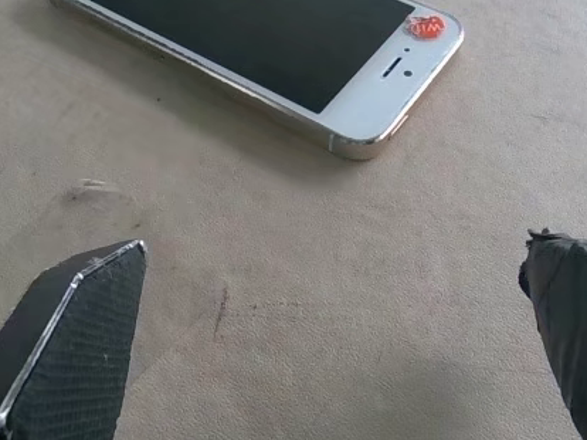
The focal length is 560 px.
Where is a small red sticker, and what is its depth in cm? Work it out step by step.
Pixel: (423, 27)
Opposite edges: (406, 27), (444, 27)
Size in pixels = 444 - 406 = 38 px
Real size ~ 1.1 cm
Depth = focal length * real size / size in pixels = 560 * 1.1 / 38 = 16.2 cm
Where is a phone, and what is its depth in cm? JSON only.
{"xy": [335, 53], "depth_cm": 15.8}
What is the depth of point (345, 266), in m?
0.13
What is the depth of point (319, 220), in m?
0.14
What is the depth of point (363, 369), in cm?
11.4
